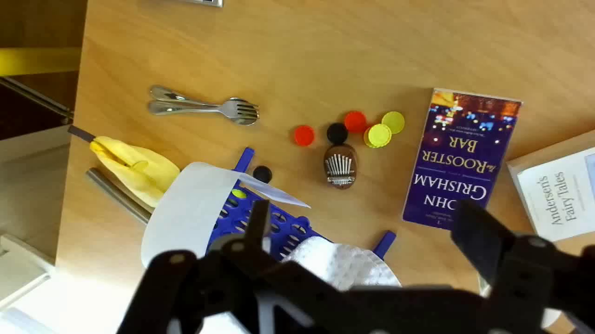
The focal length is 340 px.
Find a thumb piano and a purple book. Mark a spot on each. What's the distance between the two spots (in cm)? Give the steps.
Thumb piano: pixel (340, 165), depth ≈ 49.7 cm
Purple book: pixel (459, 158), depth ≈ 45.2 cm
Offset in the image plane ≈ 15.2 cm
Depth offset = 49.7 - 45.2 = 4.5 cm
Distance = sqrt(offset in the image plane^2 + depth offset^2) = sqrt(15.2^2 + 4.5^2) = 15.9 cm
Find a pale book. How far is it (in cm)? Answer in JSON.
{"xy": [558, 189], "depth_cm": 43.4}
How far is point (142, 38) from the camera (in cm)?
53.8
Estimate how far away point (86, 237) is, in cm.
71.6
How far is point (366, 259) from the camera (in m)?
0.451
